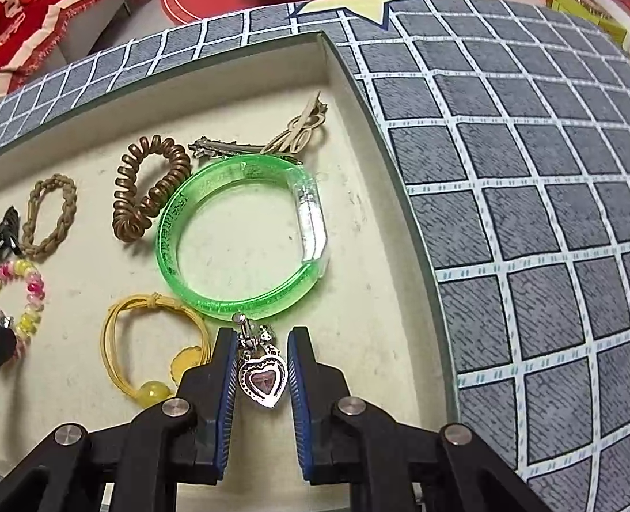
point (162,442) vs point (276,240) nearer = point (162,442)
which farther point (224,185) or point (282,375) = point (224,185)
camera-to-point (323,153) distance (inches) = 7
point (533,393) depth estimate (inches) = 5
